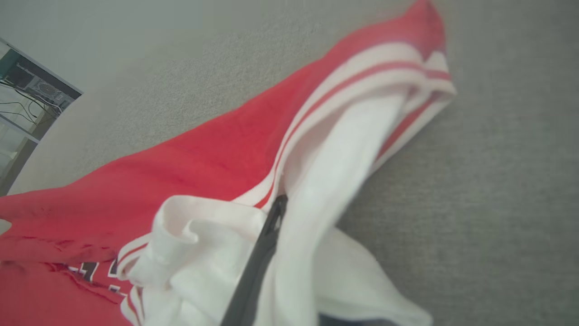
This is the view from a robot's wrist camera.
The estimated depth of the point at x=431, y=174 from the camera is 8.6 centimeters.
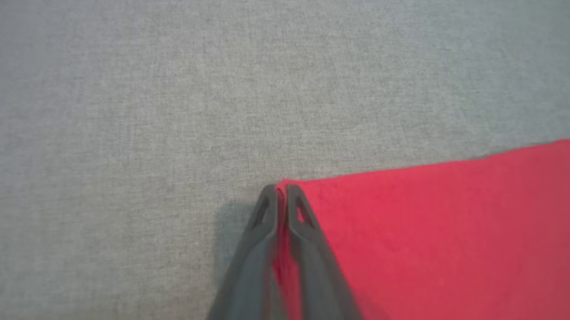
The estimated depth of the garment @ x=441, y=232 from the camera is 11.1 centimeters.
